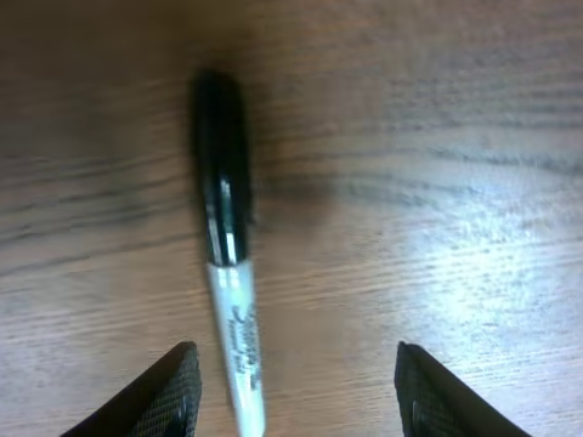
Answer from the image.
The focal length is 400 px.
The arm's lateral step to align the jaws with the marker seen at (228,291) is 2.3 cm to the left.
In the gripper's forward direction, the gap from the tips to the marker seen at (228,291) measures 3.2 cm.
